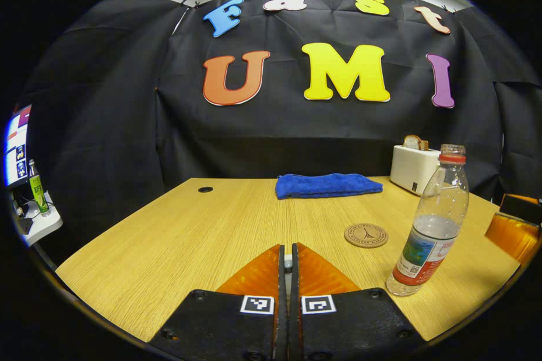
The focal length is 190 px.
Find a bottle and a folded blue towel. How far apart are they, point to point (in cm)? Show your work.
Bottle: pixel (432, 225), depth ≈ 12.8 cm
Folded blue towel: pixel (328, 185), depth ≈ 55.9 cm
Difference in the image plane ≈ 1.4 cm
Depth difference = 55.9 − 12.8 = 43.1 cm
Straight-line distance = √(difference in the image plane² + depth difference²) = √(1.4² + 43.1²) = 43.1 cm
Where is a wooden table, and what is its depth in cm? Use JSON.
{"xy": [175, 242], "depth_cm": 28.6}
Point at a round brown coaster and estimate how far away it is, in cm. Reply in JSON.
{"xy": [366, 235], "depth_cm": 32.5}
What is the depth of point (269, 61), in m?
0.670
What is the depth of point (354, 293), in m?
0.069
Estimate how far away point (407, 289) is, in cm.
14.3
